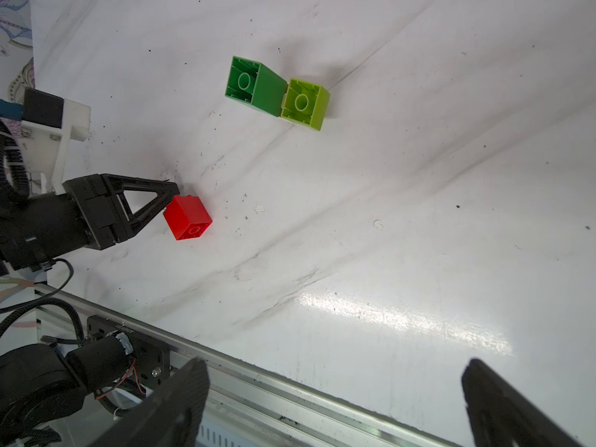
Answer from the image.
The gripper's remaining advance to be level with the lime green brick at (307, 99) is 184 mm.
